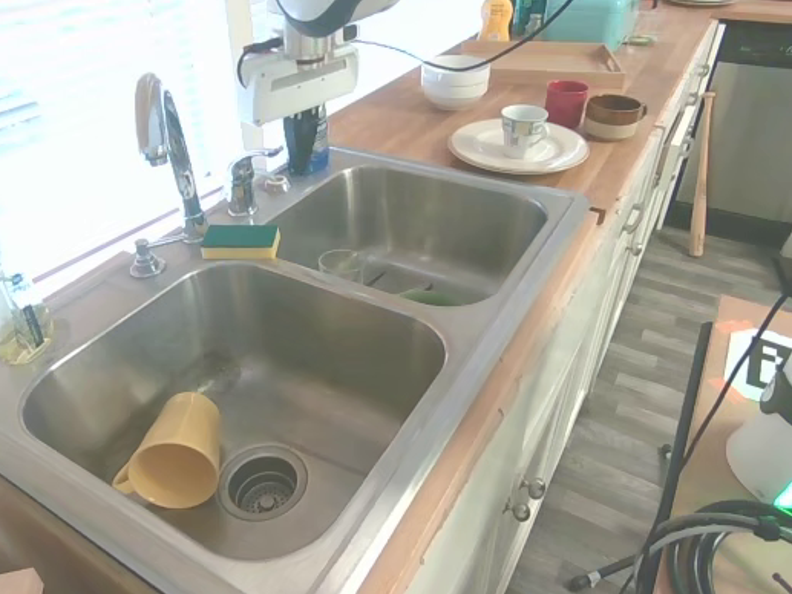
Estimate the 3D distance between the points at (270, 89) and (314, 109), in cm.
9.9
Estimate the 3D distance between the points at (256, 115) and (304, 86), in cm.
8.5
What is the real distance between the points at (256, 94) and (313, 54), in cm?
8.7
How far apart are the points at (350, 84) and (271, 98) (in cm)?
14.9
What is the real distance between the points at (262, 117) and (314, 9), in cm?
18.3
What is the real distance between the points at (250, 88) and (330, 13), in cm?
16.6
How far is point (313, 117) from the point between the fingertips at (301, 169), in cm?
8.0
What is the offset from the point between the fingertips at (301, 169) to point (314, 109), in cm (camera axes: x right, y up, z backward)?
2.3, 7.5, 4.6
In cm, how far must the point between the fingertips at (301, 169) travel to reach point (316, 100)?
10.6
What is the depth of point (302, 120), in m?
0.822
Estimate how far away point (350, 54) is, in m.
0.825
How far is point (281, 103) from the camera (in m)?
0.769
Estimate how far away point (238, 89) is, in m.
0.742
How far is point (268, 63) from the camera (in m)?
0.728
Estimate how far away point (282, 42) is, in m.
0.737
